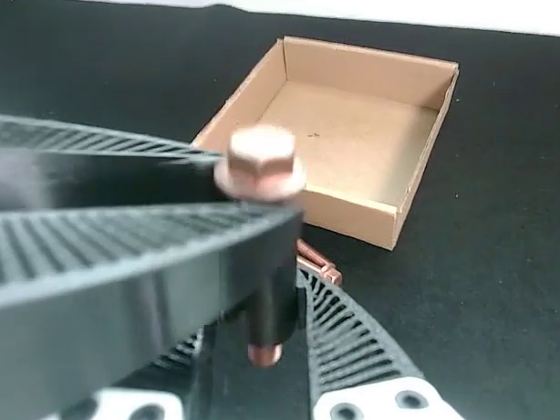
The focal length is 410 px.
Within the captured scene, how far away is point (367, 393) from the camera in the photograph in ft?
0.261

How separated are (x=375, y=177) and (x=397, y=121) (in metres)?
0.067

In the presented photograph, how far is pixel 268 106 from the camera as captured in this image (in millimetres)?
407

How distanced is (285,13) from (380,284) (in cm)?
37.8

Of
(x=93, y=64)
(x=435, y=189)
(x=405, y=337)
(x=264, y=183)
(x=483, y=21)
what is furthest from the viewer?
(x=93, y=64)

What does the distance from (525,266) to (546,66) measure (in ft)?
0.739

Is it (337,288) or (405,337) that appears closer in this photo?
(337,288)

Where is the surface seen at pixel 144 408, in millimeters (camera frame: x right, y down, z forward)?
(-24, 35, 74)

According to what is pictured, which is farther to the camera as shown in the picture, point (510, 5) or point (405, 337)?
point (510, 5)

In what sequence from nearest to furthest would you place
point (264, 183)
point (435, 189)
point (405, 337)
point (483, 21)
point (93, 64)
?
point (264, 183) < point (405, 337) < point (435, 189) < point (483, 21) < point (93, 64)

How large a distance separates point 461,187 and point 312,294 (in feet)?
0.784

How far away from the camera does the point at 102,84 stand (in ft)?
1.624

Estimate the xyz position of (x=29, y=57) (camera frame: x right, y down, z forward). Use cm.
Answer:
(-34.9, -21.3, 57.1)

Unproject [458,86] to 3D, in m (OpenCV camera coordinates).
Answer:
(0.166, -0.115, 0.388)

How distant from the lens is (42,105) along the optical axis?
0.477 m

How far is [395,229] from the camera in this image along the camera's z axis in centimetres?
27.3

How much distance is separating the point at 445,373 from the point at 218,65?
0.397 m

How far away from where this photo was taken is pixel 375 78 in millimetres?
369

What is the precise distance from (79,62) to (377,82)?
1.300 feet

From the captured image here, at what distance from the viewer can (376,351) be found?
94 mm

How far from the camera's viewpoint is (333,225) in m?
0.299

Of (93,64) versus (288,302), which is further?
(93,64)

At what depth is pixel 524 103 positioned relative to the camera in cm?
35.8
